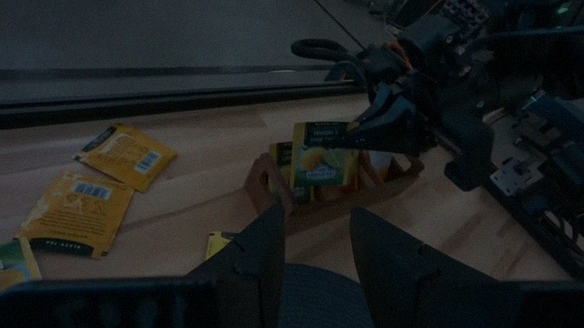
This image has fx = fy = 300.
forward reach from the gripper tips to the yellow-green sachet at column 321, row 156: 7.8 inches
